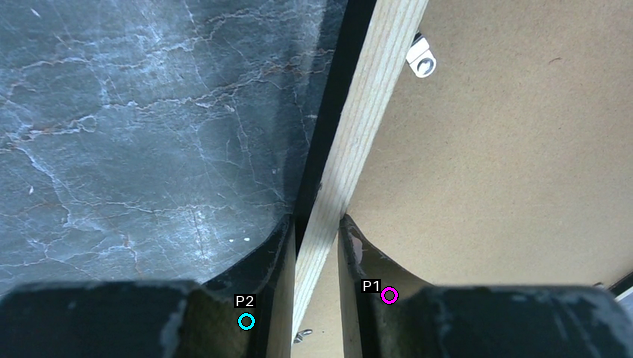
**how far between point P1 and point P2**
roughly 29 mm

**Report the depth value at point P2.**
48 mm or so.

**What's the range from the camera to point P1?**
Approximately 64 mm.

